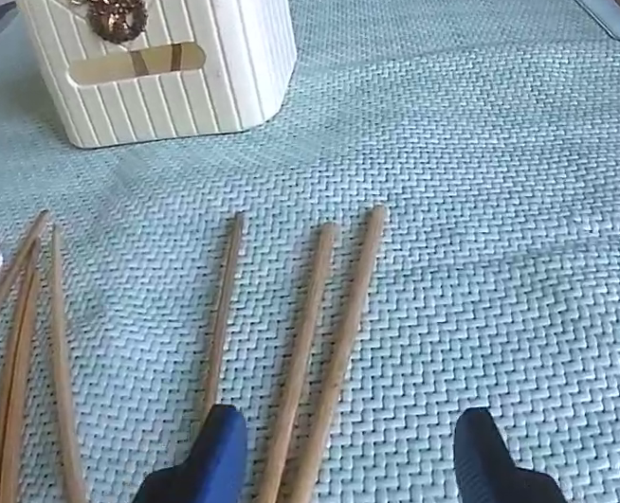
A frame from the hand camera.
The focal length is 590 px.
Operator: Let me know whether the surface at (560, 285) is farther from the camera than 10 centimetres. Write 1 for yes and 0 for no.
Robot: 1
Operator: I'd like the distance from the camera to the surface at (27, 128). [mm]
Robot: Maybe 435 millimetres.
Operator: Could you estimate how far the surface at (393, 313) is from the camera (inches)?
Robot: Maybe 9.6 inches.
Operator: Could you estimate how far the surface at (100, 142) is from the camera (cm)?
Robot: Depth: 38.6 centimetres.
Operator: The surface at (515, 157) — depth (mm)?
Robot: Approximately 313 millimetres.
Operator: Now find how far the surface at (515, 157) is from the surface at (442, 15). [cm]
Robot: ~22.7 centimetres
